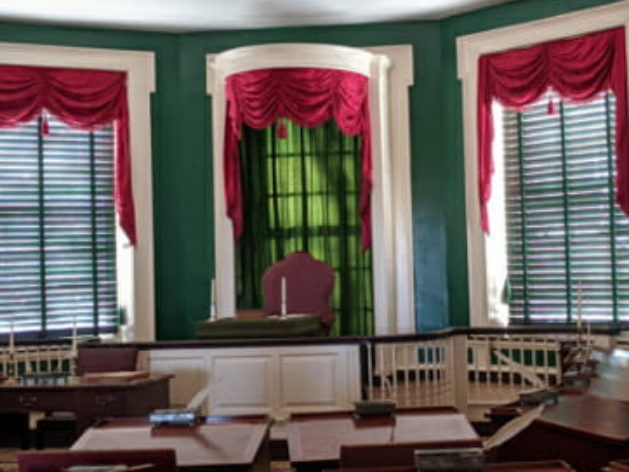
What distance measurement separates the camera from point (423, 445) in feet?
10.7

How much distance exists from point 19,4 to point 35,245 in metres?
2.30

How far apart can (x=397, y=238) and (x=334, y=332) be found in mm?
1179

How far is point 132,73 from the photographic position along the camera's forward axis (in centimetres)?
987

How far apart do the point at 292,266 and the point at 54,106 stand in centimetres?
278

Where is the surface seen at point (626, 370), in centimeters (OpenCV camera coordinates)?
(184, 80, 549)

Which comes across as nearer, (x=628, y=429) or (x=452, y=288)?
(x=628, y=429)

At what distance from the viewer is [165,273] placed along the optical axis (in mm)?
9990

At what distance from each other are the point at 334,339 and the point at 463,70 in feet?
10.0

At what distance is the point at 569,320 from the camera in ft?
27.4

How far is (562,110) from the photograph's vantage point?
8441 millimetres

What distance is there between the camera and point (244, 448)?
3.44m

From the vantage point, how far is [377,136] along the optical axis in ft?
31.1

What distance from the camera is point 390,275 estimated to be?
9.47 meters

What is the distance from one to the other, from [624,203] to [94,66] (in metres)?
5.33

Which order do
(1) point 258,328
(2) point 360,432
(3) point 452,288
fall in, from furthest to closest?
(3) point 452,288 → (1) point 258,328 → (2) point 360,432

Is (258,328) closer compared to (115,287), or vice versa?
(258,328)

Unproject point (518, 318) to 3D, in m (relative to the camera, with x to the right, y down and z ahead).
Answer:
(1.90, 0.77, 8.80)

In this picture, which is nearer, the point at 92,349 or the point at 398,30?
the point at 92,349

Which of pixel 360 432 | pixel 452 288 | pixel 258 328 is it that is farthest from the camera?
pixel 452 288

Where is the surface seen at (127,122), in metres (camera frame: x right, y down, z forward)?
(-1.83, -1.14, 9.87)

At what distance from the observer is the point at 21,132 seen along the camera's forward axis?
32.1 ft

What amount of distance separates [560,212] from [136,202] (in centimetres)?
421
